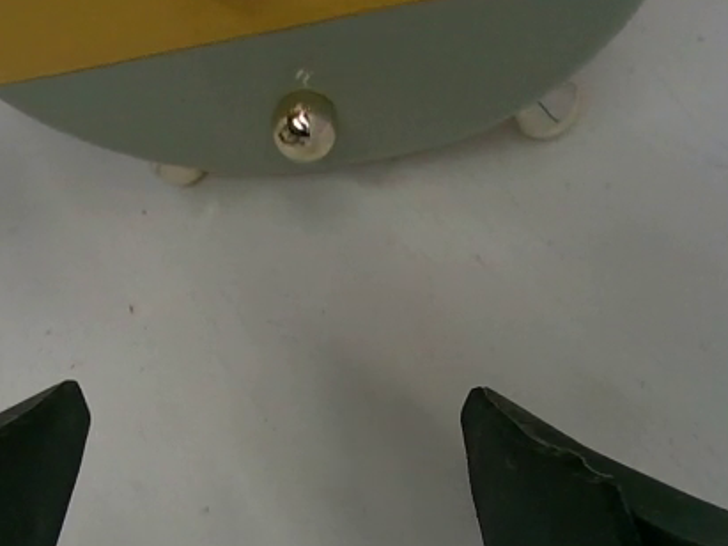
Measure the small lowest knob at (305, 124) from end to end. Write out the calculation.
True size ≈ 2.2 cm
Edge pixels: (305, 91), (305, 162)
Apparent size = 162 - 91 = 71 px
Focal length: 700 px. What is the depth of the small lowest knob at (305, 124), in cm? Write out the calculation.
Distance = focal length × true size / apparent size = 700 × 2.2 / 71 = 21.7 cm
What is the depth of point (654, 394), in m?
0.221
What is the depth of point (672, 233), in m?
0.236
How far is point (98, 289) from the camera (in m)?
0.311
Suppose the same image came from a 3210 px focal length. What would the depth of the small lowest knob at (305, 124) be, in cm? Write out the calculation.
Distance = focal length × true size / apparent size = 3210 × 2.2 / 71 = 99.5 cm
